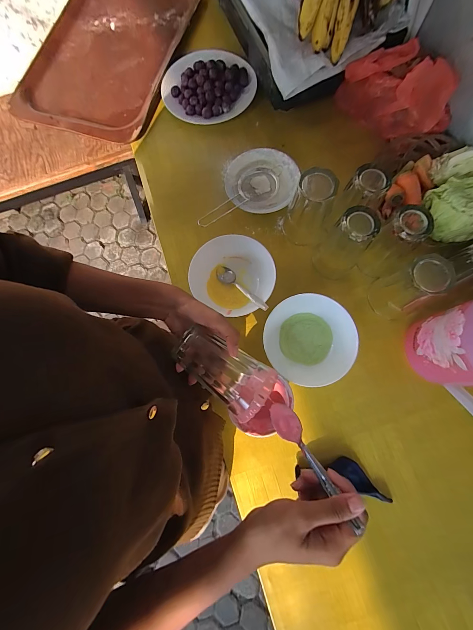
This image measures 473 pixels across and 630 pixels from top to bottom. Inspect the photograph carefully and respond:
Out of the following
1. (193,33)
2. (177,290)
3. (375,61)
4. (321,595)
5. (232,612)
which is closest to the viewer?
(177,290)

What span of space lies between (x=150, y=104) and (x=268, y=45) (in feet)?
0.907

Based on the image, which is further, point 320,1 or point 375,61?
point 375,61

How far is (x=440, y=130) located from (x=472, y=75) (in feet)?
0.265

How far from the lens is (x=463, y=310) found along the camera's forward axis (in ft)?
1.172

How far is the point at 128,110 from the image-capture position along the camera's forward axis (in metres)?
0.613

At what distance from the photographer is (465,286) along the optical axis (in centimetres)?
41.7

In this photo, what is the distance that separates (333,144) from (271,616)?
2.734 ft

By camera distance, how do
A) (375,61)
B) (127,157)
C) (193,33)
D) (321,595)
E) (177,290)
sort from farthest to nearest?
1. (127,157)
2. (193,33)
3. (375,61)
4. (321,595)
5. (177,290)

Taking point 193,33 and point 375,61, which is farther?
point 193,33

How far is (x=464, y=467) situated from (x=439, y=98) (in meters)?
0.606

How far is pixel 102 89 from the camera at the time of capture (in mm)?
640

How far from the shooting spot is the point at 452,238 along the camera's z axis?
47.9 centimetres

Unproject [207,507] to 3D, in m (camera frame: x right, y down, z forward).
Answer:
(-0.038, 0.256, 0.371)

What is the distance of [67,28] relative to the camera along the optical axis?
672mm

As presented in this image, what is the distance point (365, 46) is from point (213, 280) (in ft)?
1.624

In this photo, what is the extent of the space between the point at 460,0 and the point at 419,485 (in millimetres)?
788

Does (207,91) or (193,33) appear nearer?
(207,91)

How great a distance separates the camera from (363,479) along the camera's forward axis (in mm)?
439

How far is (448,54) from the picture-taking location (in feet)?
1.665

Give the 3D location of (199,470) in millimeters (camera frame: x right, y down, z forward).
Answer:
(-46, 190, 342)

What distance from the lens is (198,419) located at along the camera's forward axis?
1.205ft

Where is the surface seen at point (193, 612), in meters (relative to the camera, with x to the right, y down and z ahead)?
(-0.039, 0.268, 0.252)
